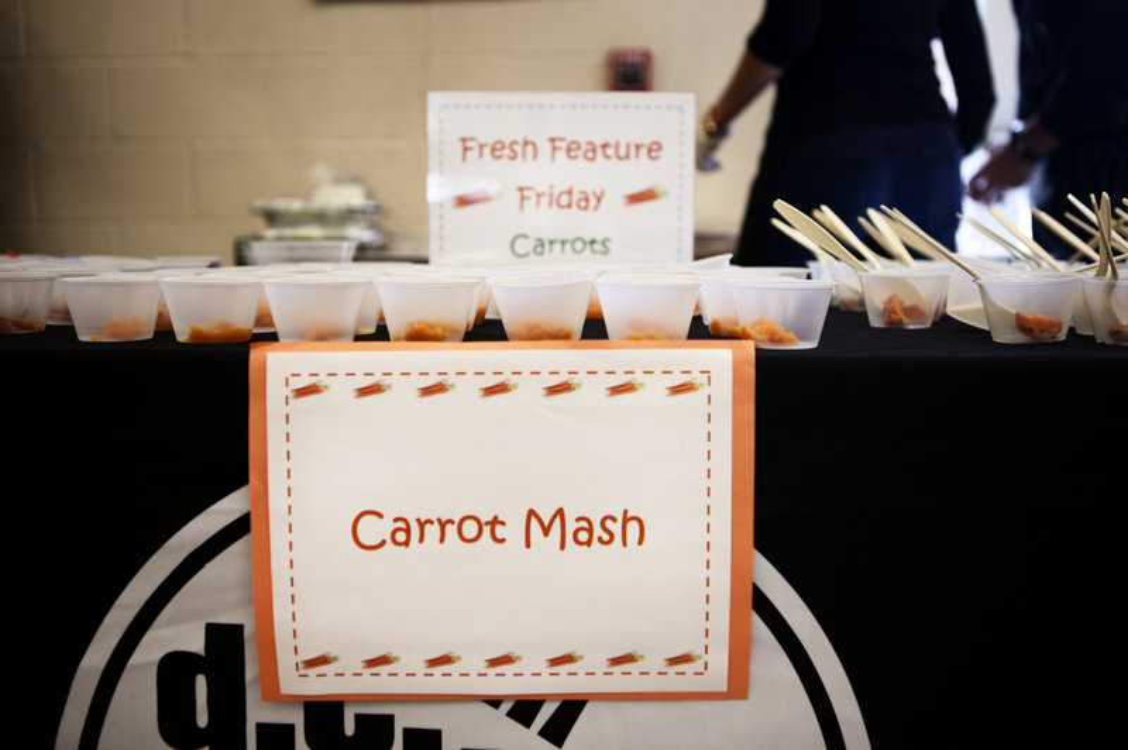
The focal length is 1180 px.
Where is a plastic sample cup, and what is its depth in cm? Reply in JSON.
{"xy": [542, 303], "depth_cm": 75.1}
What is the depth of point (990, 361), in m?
0.72
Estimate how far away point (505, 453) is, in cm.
72.0
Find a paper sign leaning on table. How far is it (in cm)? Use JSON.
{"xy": [504, 519], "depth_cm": 72.2}
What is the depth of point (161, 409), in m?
0.73
